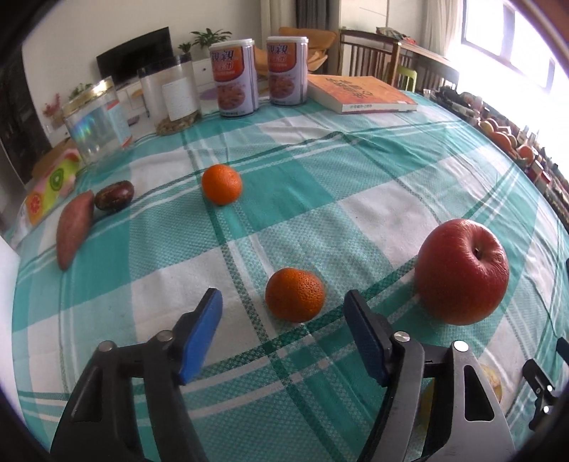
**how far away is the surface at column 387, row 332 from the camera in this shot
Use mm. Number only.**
74

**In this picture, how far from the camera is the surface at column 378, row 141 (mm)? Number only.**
240

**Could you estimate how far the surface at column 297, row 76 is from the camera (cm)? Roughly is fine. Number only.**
27

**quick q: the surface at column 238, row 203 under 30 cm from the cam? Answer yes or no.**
Yes

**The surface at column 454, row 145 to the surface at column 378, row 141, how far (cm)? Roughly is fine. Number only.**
17

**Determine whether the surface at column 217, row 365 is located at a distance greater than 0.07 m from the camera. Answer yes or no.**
Yes

